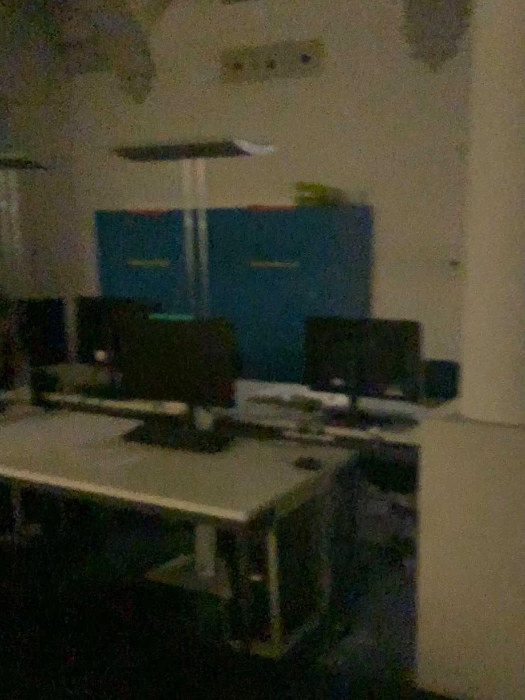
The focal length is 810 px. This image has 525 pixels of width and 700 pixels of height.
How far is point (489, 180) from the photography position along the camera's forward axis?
8.20 ft

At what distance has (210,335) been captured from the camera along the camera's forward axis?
3.29 metres

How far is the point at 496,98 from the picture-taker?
2.48 meters

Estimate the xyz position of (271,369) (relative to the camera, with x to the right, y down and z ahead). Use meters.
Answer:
(0.05, 0.12, 4.87)

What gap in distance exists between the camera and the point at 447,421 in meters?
2.61

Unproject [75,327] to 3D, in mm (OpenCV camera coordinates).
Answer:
(-986, -116, 4307)

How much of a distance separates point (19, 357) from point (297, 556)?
2.20 meters

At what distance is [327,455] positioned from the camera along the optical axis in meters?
3.07

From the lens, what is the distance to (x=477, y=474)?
255 cm

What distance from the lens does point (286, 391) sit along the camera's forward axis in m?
4.05

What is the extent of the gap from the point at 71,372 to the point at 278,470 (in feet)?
5.60

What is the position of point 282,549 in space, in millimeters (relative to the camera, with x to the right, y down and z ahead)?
(72, 731, 2933)

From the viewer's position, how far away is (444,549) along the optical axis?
2594 millimetres

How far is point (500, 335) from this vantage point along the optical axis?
2.56 meters
